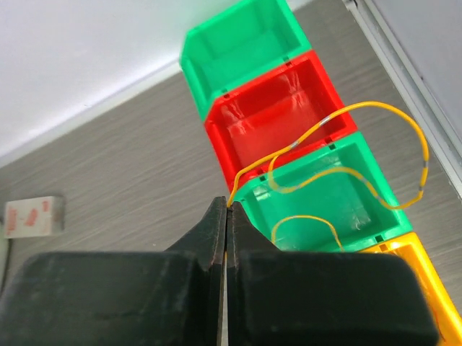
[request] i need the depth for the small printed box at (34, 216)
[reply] 50.1 centimeters
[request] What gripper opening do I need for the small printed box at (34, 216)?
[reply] 6.8 centimeters
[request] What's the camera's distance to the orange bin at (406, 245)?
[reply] 28.9 centimeters
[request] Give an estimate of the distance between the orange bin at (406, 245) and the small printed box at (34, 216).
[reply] 57.5 centimeters
